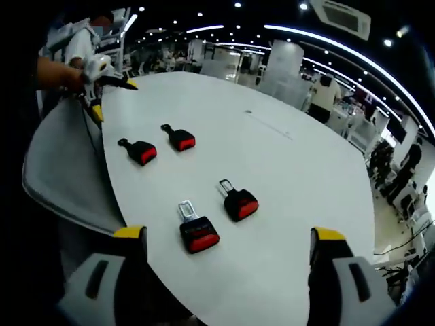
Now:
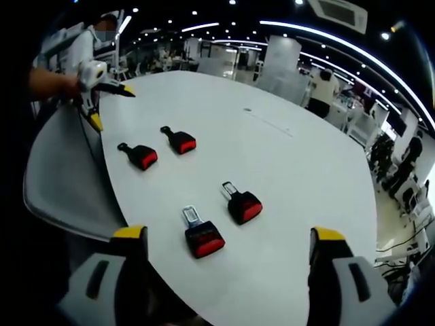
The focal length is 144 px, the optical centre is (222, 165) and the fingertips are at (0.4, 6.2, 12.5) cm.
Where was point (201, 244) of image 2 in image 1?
[195, 239]
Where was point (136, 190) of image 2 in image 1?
[134, 185]
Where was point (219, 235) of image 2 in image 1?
[214, 230]
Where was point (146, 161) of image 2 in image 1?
[145, 157]
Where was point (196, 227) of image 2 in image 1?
[190, 222]
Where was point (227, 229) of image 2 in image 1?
[222, 225]
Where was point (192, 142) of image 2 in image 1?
[191, 140]
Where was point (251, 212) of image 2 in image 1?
[247, 210]
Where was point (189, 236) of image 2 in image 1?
[185, 231]
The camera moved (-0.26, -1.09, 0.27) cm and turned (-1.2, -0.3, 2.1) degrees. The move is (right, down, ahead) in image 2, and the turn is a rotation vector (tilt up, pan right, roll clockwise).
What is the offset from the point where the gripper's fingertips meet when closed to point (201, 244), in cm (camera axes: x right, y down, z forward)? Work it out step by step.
In image 1: (195, 239)
Lens distortion: too large to triangulate
Estimated depth: about 18.0 cm
Right of the camera: about -3.0 cm
Down from the camera: about 11.2 cm
Offset = (right, down, depth) - fingertips = (-3.0, 11.2, 18.0) - (0.4, 6.2, 12.5) = (-3.4, 5.0, 5.5) cm
Between the fingers? no
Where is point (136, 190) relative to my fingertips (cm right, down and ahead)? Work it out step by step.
In image 1: (134, 185)
Lens distortion: too large to triangulate
Estimated depth: about 25.3 cm
Right of the camera: about -17.5 cm
Down from the camera: about 5.2 cm
Offset = (right, down, depth) - fingertips = (-17.5, 5.2, 25.3) - (0.4, 6.2, 12.5) = (-17.9, -1.0, 12.8) cm
Between the fingers? no
